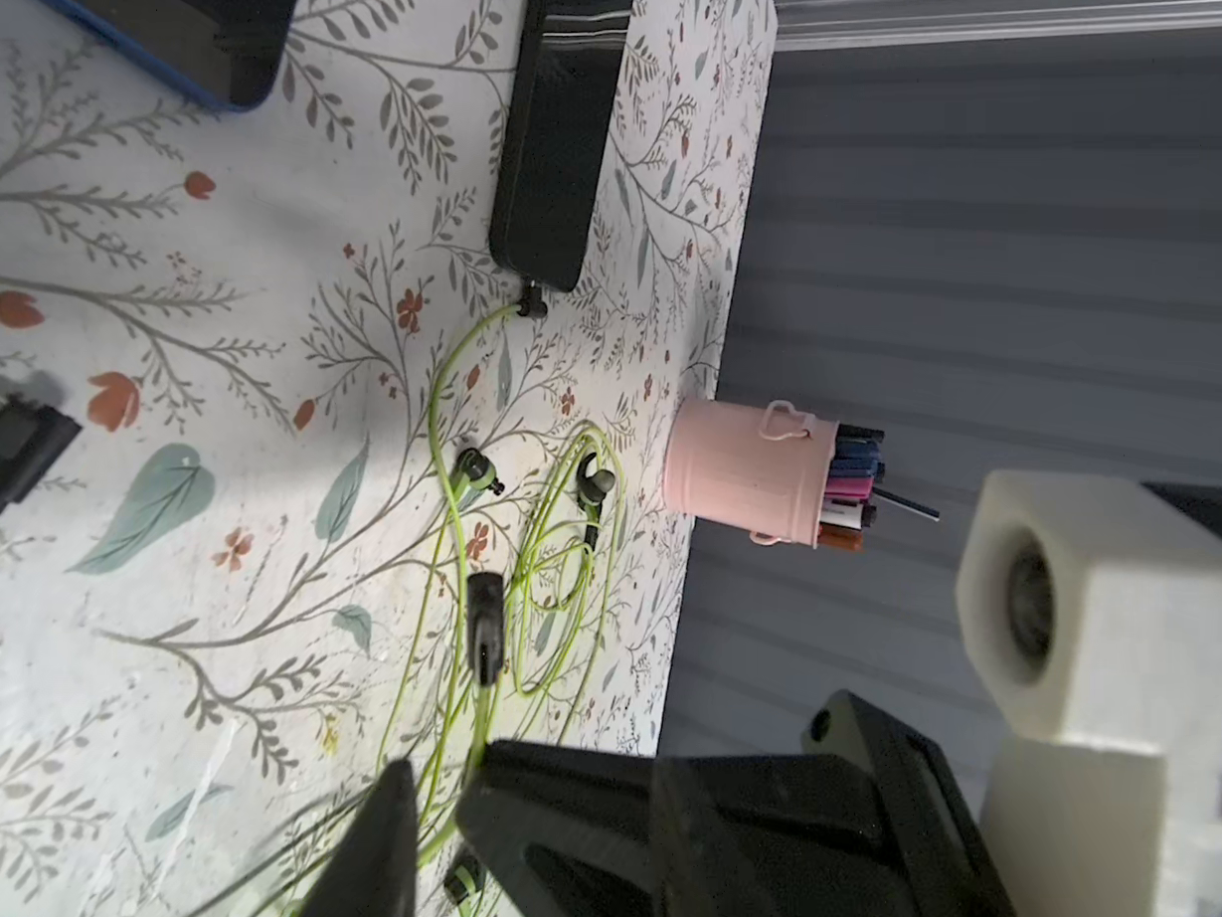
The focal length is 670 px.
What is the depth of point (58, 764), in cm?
14.0
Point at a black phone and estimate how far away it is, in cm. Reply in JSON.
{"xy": [567, 50], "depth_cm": 26.3}
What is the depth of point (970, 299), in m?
0.600
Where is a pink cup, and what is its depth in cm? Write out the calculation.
Location: (746, 459)
Endpoints: (735, 526), (758, 409)
Span in the image = √((758 − 735)² + (526 − 409)²) = 119 px
True span ≈ 8.5 cm
Depth = focal length × true span ÷ span in the image = 670 × 8.5 ÷ 119 = 47.9 cm
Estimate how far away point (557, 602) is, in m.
0.370
